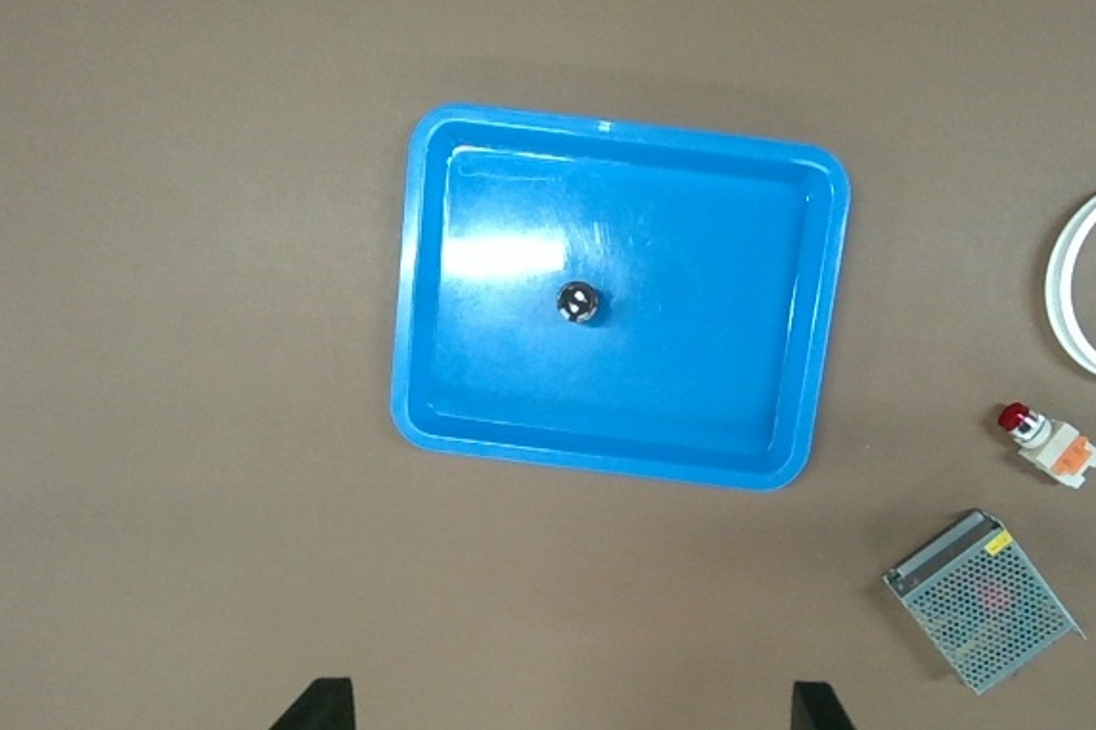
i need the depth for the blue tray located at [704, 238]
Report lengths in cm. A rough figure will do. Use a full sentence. From where the picture was taken, the blue tray located at [704, 238] is about 59 centimetres away.
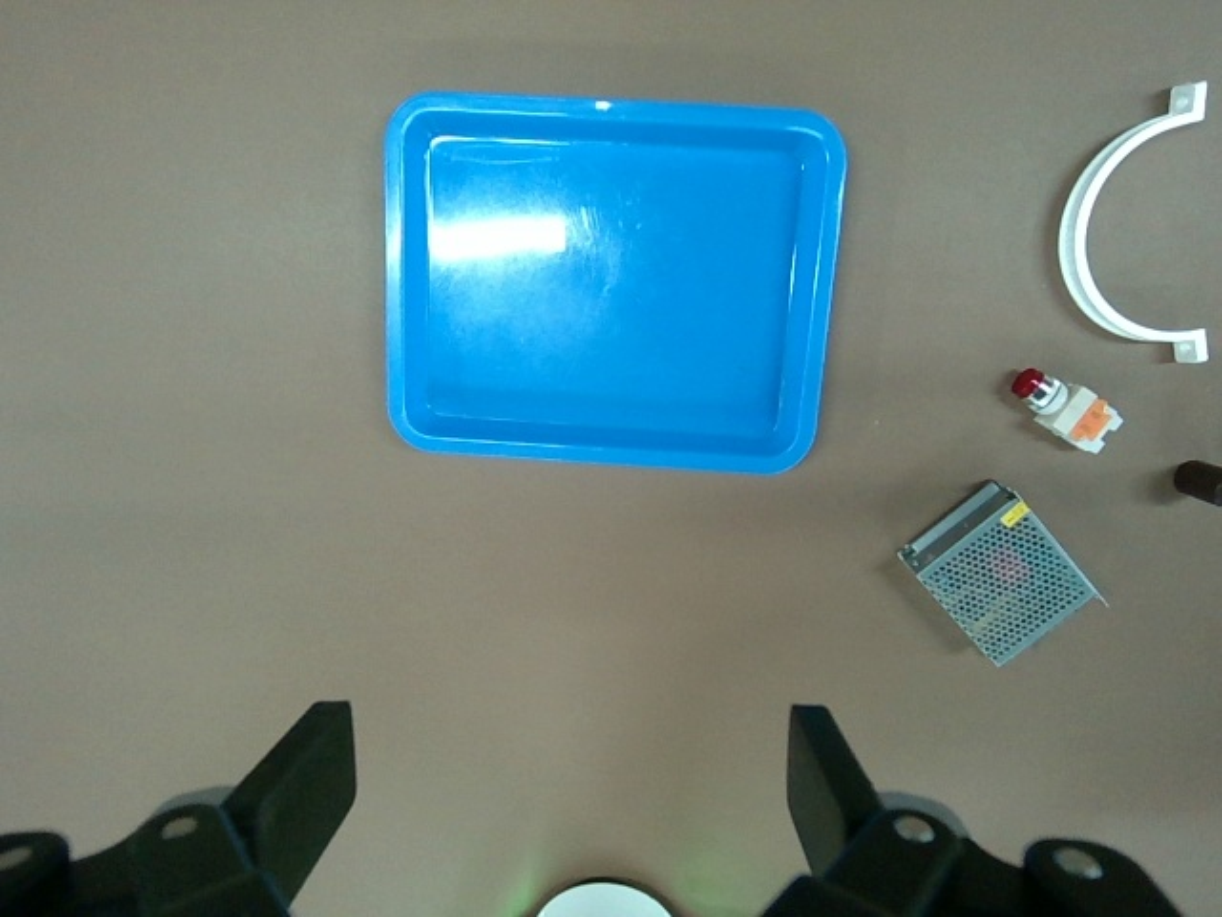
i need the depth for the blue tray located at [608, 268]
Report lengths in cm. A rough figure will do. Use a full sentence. From where the picture was taken, the blue tray located at [608, 268] is about 57 centimetres away.
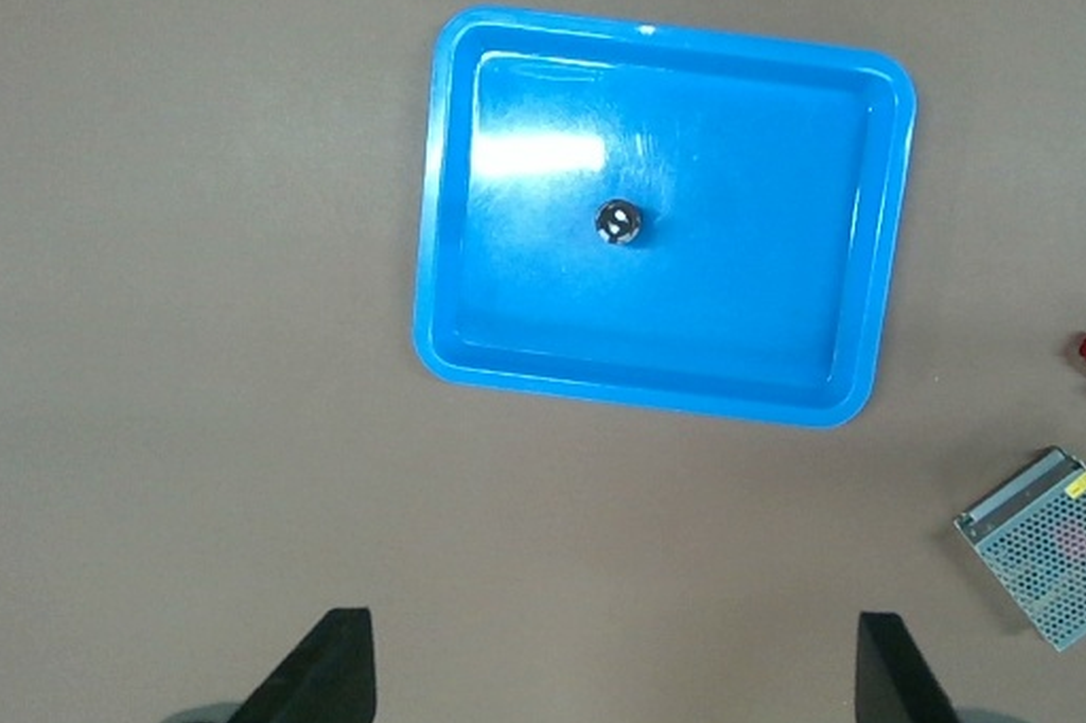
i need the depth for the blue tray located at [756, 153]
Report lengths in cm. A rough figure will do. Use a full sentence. From where the picture was taken, the blue tray located at [756, 153] is about 59 centimetres away.
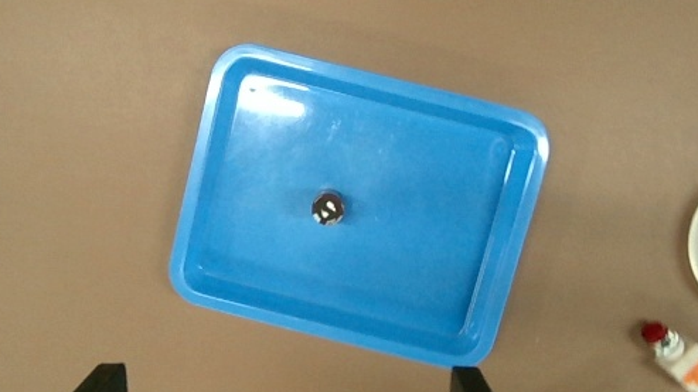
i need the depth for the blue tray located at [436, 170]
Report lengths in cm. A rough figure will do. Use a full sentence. From where the picture was taken, the blue tray located at [436, 170] is about 55 centimetres away.
